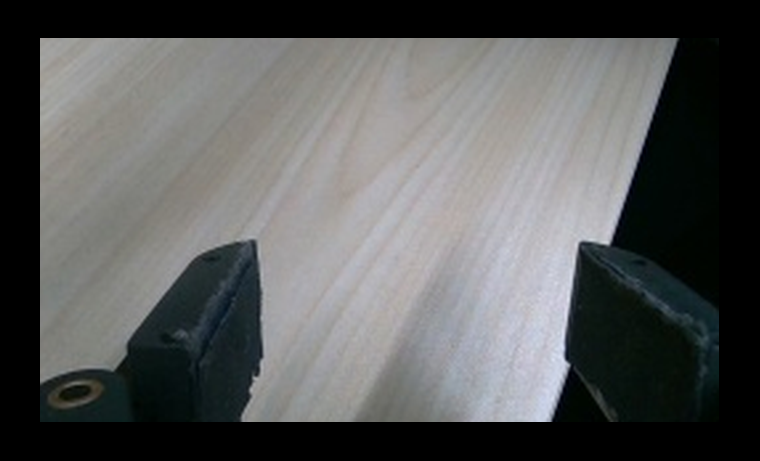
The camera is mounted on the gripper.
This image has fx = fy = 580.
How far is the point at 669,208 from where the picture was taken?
25 cm
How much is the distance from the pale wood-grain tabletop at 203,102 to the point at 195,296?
9 cm
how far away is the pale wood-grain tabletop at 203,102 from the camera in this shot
15 cm
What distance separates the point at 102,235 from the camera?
13 cm
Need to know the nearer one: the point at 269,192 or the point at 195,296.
the point at 195,296
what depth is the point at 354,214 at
15 cm
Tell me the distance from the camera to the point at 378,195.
15 cm
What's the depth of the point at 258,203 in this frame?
14 cm
